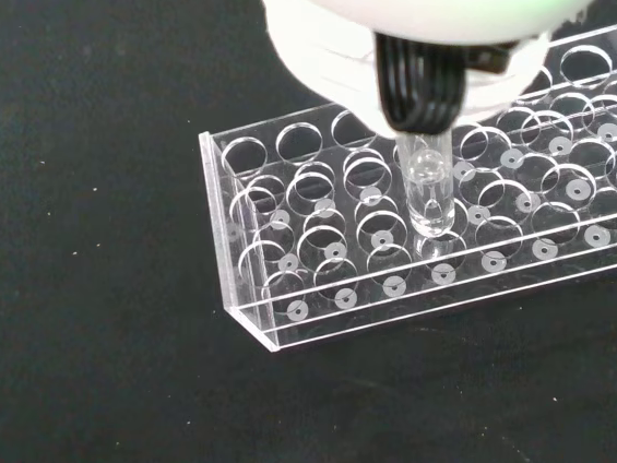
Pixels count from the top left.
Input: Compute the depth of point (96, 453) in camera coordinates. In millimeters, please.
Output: 310 millimeters
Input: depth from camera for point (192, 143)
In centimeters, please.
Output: 36.7 centimeters
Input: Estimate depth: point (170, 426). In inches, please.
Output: 12.2 inches
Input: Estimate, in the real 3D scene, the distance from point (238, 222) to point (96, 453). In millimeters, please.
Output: 129 millimeters
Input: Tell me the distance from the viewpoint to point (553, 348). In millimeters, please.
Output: 295 millimeters
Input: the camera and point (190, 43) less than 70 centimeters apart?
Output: yep
